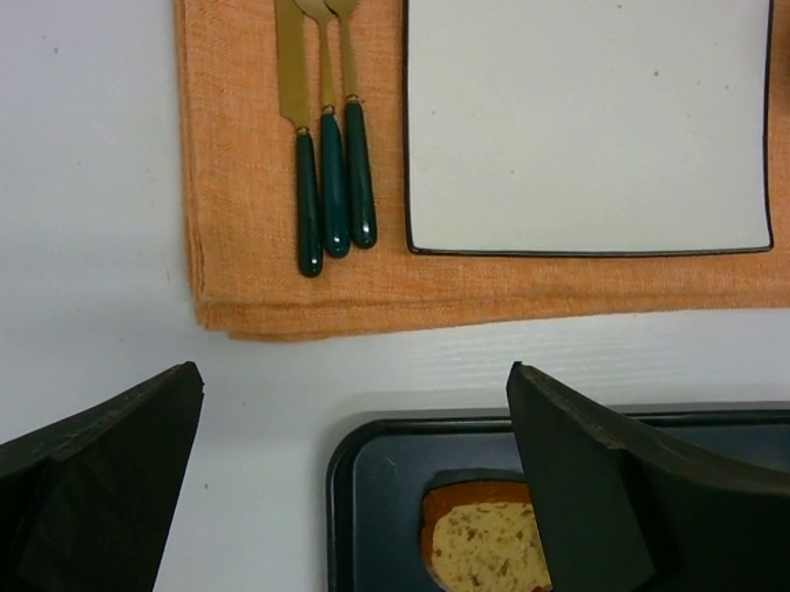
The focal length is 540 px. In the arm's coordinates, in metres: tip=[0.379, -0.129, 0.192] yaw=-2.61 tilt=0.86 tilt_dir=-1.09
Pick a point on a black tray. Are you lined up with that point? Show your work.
Black tray: at (386, 464)
Spot straight below the gripper: (347, 333)
Gap right in the picture ≈ 0.025 m
Gap up in the picture ≈ -0.084 m
Picture right, in the arm's axes = (cos(yaw), sin(yaw)) = (cos(-2.61), sin(-2.61)) = (-0.862, -0.507)
Picture up, in the arm's axes = (-sin(yaw), cos(yaw)) = (0.507, -0.862)
Move = gap right × picture right + gap up × picture up = 0.025 × (-0.862, -0.507) + (-0.084) × (0.507, -0.862) = (-0.064, 0.060) m
Target = tip + move = (0.379, -0.129) + (-0.064, 0.060) = (0.315, -0.069) m
Length of the move = √((-0.064)² + 0.060²) = 0.088 m
Lined up (within 0.02 m)? 0.088 ≥ 0.02, so no
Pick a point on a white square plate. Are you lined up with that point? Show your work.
White square plate: at (587, 114)
Spot straight below the gripper: (347, 333)
Gap right in the picture ≈ 0.142 m
Gap up in the picture ≈ 0.129 m
Picture right, in the arm's axes = (cos(yaw), sin(yaw)) = (cos(-2.61), sin(-2.61)) = (-0.862, -0.507)
Picture up, in the arm's axes = (-sin(yaw), cos(yaw)) = (0.507, -0.862)
Move = gap right × picture right + gap up × picture up = 0.142 × (-0.862, -0.507) + 0.129 × (0.507, -0.862) = (-0.057, -0.183) m
Target = tip + move = (0.379, -0.129) + (-0.057, -0.183) = (0.322, -0.312) m
Length of the move = √((-0.057)² + (-0.183)²) = 0.192 m
Lined up (within 0.02 m)? 0.192 ≥ 0.02, so no
